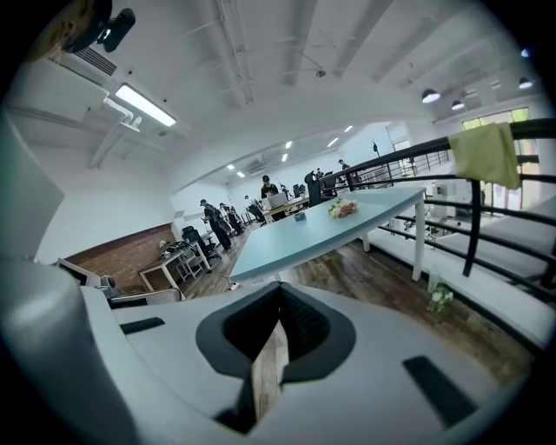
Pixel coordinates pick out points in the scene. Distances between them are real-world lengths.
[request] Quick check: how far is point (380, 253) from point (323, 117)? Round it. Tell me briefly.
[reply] distance from point (380, 253) to point (323, 117) is roughly 3.2 metres
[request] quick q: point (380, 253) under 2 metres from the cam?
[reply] yes
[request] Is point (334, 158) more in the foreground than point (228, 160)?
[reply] no
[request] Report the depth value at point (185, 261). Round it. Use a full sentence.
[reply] In this image, the depth of point (185, 261) is roughly 2.5 metres.
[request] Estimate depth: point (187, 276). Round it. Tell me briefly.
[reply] From the lens, point (187, 276) is about 2.7 metres away.
